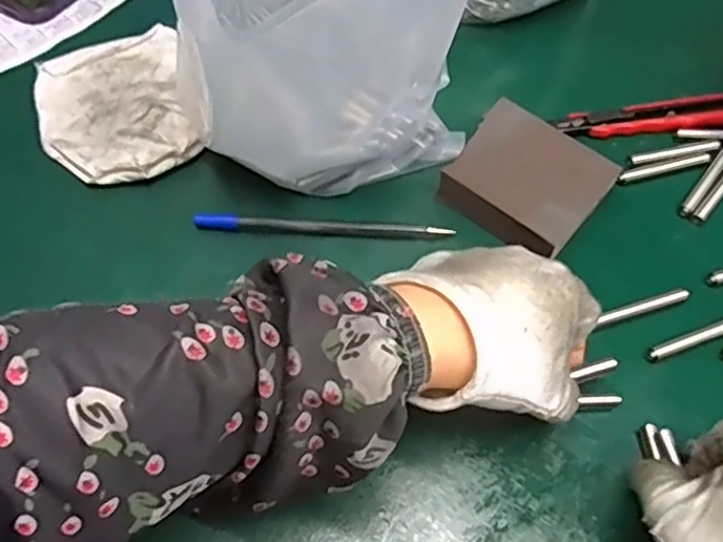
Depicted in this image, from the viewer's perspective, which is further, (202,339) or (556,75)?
(556,75)

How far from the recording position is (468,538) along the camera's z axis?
0.982 ft

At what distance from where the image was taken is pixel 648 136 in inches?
16.55

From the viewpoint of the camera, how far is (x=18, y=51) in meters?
0.46

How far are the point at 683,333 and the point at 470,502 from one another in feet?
0.47

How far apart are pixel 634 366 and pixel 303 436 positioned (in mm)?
191

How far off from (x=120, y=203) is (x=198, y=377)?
211 millimetres

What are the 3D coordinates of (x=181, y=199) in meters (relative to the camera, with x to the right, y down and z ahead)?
(-0.105, -0.042, 0.400)

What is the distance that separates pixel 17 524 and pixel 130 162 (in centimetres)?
22.8

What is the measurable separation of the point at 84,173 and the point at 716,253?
36.1 cm

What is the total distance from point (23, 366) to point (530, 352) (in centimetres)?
17.4

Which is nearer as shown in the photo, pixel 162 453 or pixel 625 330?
pixel 162 453

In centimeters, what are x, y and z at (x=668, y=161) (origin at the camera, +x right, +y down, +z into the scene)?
(18.4, -6.6, 40.4)

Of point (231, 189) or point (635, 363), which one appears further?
point (231, 189)

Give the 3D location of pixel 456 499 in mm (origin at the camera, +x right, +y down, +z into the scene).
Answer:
(43, 103, 308)

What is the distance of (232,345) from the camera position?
0.23m

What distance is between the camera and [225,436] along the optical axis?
23.1cm

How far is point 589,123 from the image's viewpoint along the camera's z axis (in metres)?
0.42

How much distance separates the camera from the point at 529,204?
367 millimetres

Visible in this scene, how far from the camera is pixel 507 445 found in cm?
32.1

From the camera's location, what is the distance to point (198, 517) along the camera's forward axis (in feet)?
0.96

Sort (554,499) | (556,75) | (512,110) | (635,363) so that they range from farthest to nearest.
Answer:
(556,75) > (512,110) > (635,363) > (554,499)

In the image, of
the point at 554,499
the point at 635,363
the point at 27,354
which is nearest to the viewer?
the point at 27,354
